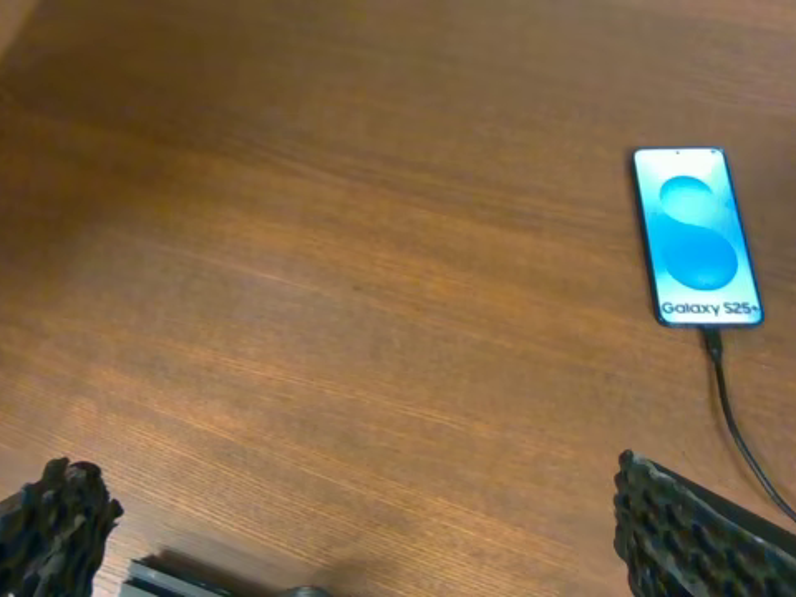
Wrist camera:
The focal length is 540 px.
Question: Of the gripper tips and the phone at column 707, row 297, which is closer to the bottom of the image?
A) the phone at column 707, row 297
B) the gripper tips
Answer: B) the gripper tips

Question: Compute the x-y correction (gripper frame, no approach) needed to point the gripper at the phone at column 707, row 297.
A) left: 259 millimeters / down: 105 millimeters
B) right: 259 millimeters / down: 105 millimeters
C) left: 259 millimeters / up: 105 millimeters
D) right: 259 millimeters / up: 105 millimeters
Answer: B) right: 259 millimeters / down: 105 millimeters

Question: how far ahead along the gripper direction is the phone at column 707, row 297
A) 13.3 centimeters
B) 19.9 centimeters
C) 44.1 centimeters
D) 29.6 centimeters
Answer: D) 29.6 centimeters

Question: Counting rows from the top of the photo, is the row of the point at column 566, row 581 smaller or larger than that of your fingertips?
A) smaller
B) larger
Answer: B) larger

